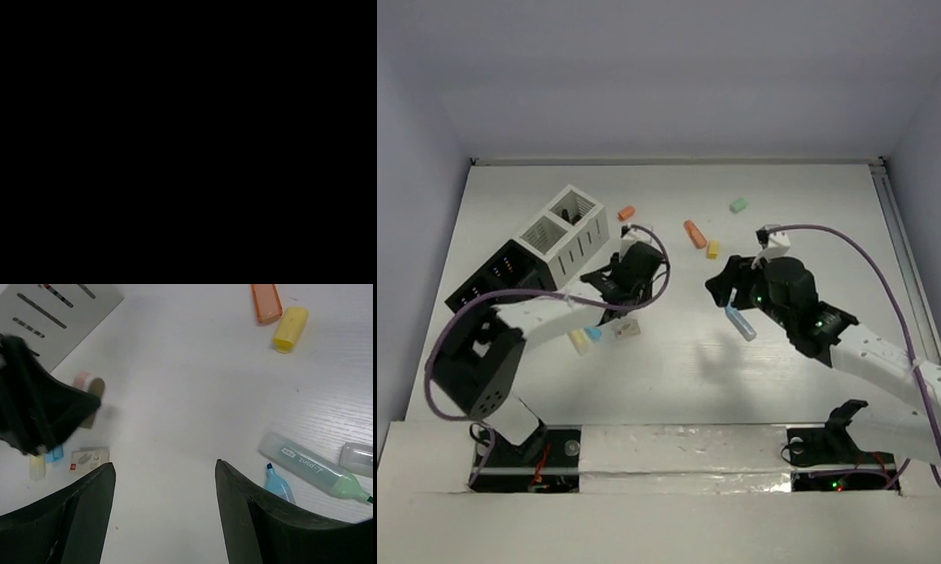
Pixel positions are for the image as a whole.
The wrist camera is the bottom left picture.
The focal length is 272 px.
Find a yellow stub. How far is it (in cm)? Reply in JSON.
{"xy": [290, 329], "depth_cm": 27.4}
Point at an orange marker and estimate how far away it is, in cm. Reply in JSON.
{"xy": [263, 294], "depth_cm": 30.1}
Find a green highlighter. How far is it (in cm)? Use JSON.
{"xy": [313, 465], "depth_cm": 24.1}
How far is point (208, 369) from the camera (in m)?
0.32
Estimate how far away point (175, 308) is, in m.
0.37
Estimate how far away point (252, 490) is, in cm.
10.0
